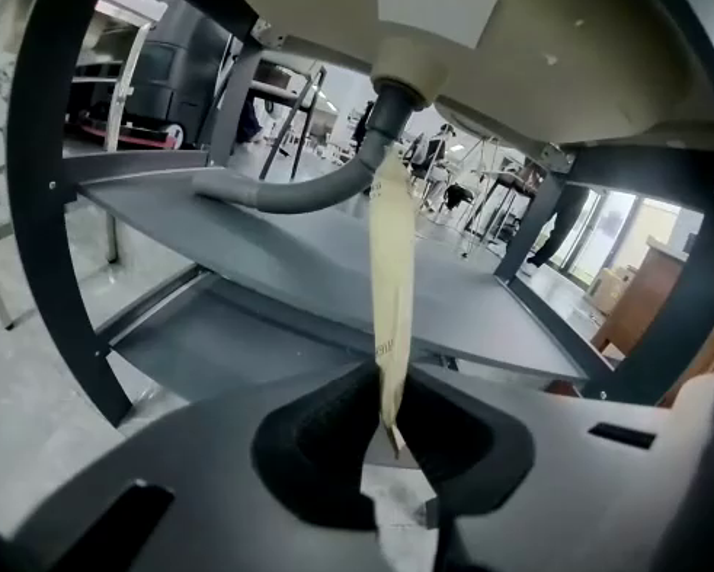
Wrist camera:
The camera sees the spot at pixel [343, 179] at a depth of 20.8 centimetres.
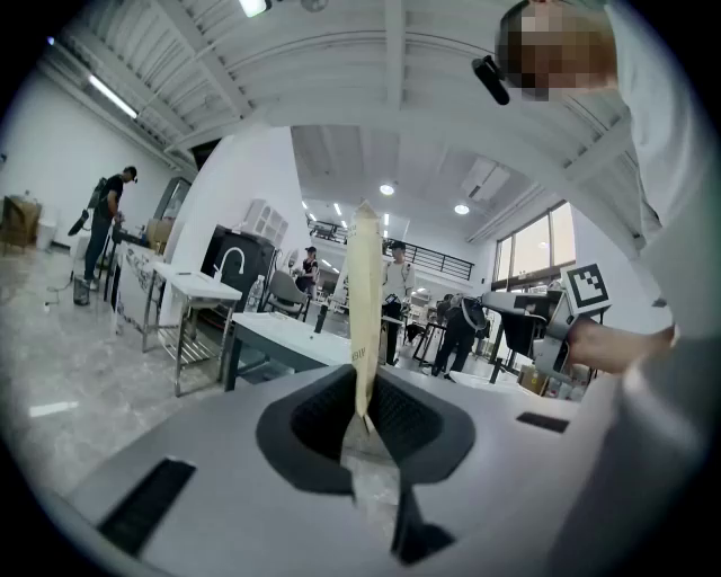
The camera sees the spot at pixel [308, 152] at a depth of 539.5 centimetres.
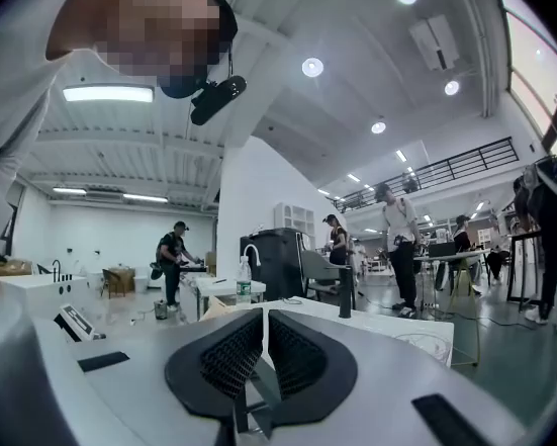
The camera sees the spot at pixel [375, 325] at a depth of 38.7 centimetres.
